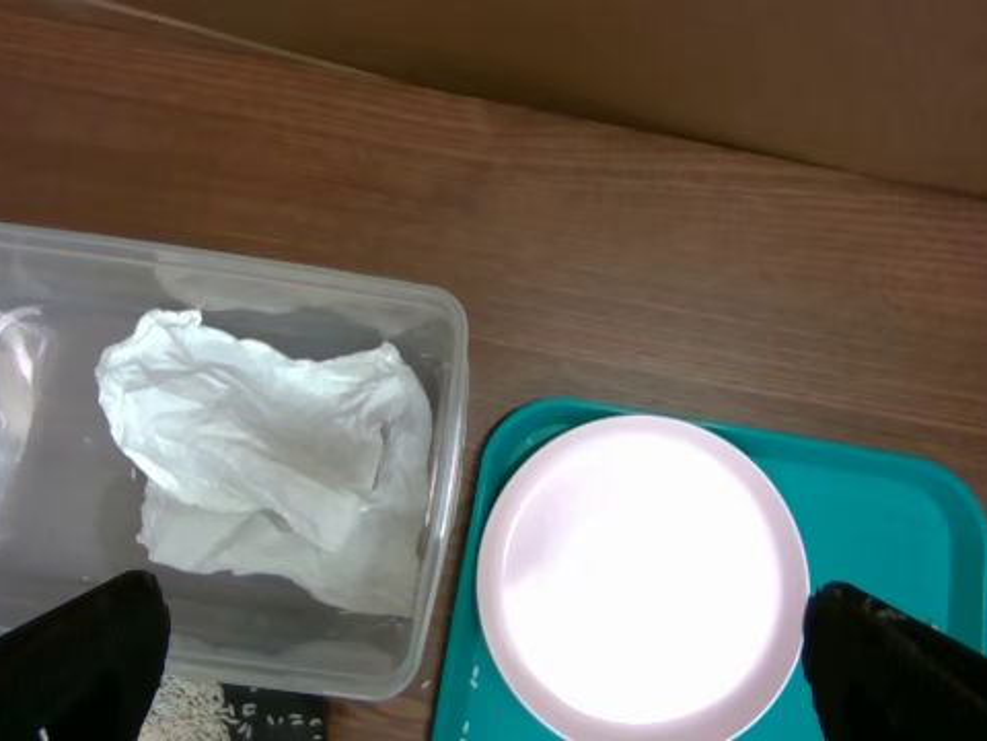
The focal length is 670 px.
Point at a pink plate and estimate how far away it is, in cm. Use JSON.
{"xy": [644, 558], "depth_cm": 39.4}
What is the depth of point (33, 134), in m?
0.441
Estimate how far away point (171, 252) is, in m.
0.322
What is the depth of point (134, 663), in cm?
8.7
